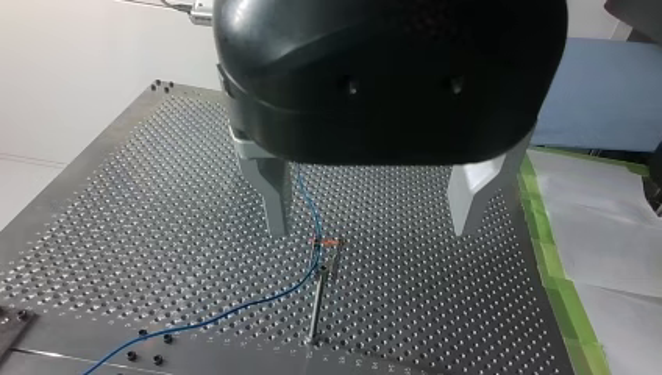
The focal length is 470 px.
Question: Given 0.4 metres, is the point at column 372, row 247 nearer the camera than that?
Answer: no

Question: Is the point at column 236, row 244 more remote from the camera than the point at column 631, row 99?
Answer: no

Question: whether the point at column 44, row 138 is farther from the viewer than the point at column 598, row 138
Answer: yes

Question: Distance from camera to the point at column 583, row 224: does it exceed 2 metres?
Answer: no

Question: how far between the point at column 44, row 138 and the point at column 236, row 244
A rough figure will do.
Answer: around 1.50 metres

